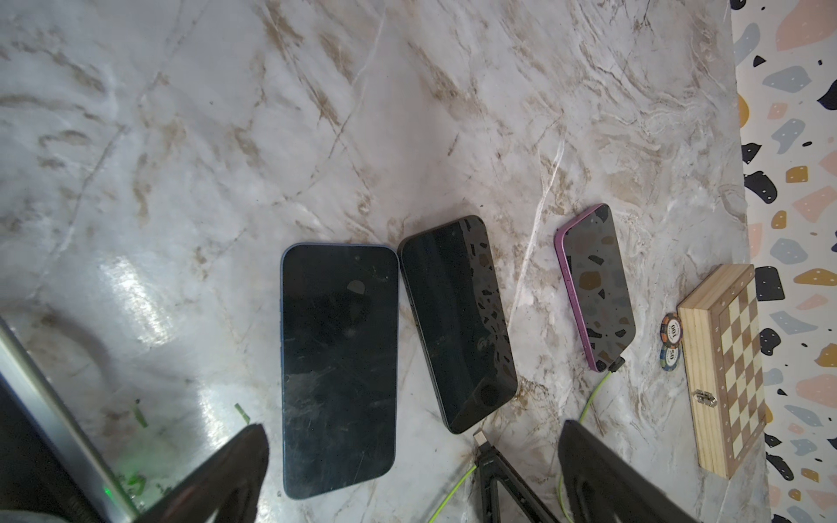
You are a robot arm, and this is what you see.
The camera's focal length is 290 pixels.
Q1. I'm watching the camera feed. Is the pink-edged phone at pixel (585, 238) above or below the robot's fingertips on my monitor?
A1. above

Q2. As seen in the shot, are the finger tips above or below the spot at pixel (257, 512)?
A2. above

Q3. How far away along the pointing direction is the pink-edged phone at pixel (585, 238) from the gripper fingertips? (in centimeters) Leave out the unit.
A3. 18

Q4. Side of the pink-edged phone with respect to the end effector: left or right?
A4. right

